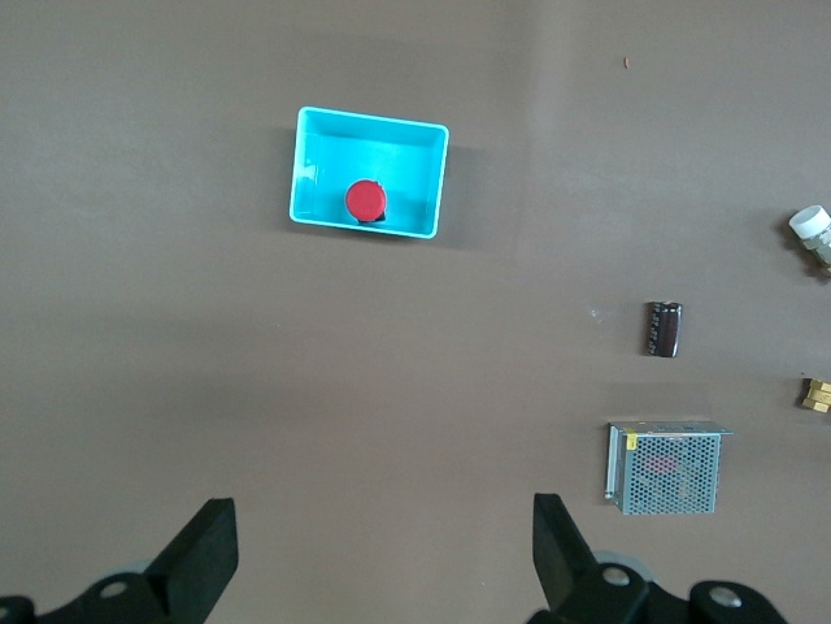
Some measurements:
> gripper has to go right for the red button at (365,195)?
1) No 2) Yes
1) No
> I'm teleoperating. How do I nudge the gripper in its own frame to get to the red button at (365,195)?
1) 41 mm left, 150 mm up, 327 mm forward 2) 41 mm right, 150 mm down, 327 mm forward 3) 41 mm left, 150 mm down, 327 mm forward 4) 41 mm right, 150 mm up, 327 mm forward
1) 41 mm left, 150 mm up, 327 mm forward
